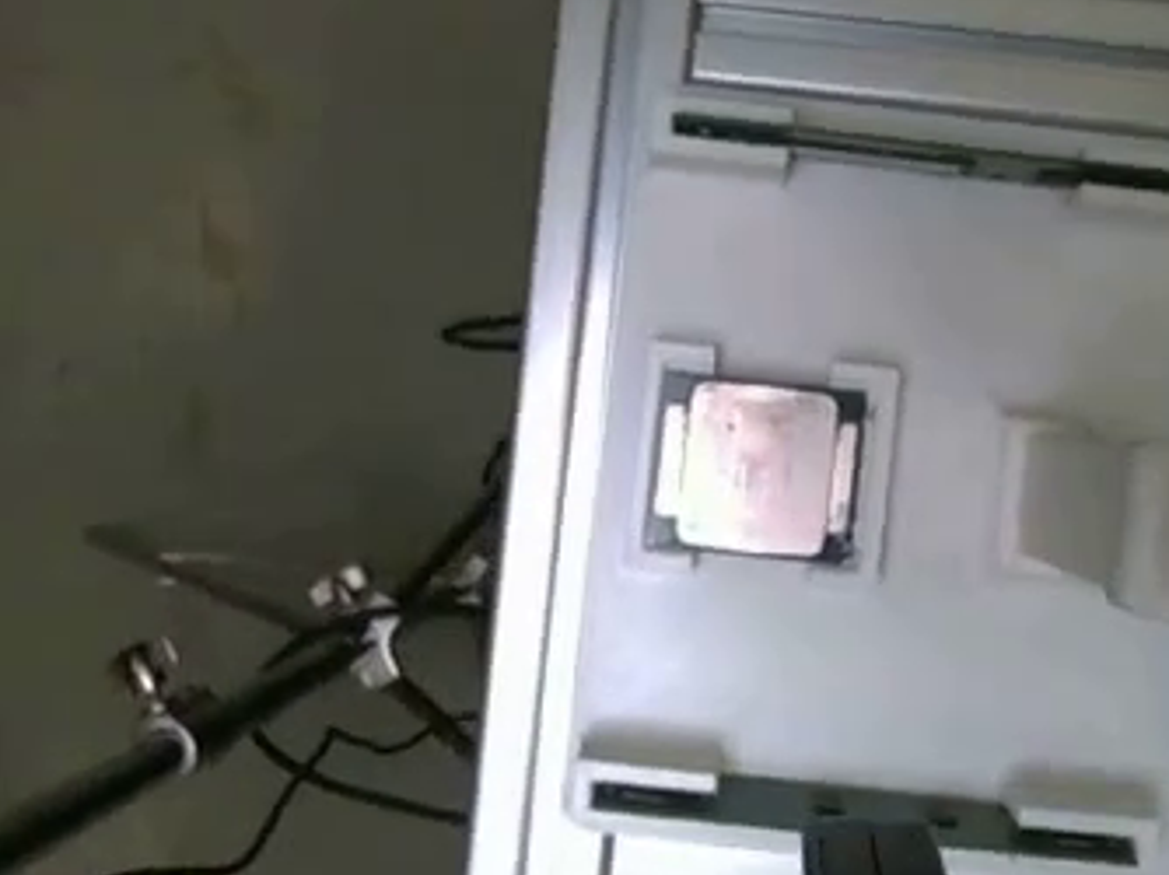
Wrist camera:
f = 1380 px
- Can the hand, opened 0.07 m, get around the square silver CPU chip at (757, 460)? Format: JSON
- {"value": true}
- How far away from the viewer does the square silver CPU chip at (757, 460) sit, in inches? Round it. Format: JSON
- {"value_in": 14}
